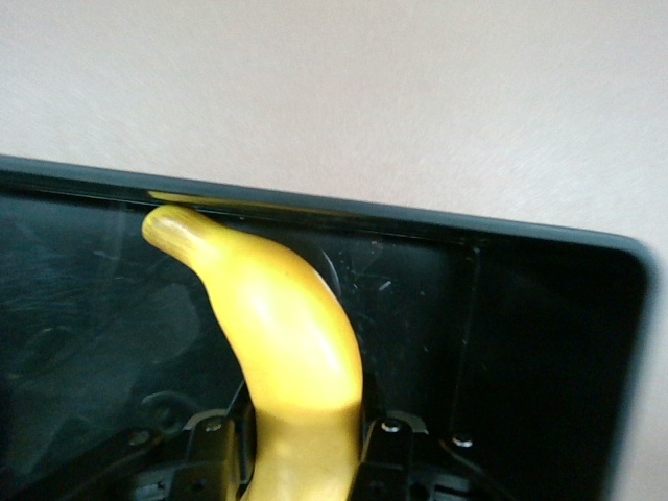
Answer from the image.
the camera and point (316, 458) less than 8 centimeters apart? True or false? false
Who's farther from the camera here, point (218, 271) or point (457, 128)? point (457, 128)
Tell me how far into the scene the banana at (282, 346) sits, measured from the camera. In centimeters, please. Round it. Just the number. 12
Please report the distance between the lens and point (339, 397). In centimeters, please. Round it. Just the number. 13
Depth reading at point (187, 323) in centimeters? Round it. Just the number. 20
